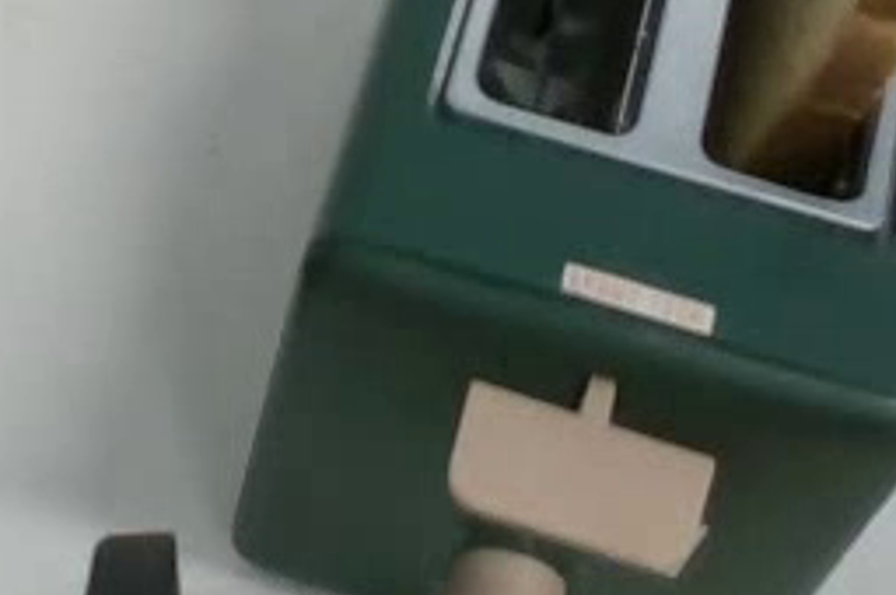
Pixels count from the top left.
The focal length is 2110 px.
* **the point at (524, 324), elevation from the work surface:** 15.0 centimeters
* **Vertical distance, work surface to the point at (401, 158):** 15.4 centimeters
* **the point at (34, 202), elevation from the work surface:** 0.0 centimeters
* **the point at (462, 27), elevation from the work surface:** 15.5 centimeters
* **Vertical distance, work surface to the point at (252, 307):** 0.0 centimeters
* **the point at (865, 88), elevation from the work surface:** 15.7 centimeters
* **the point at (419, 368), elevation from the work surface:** 12.6 centimeters
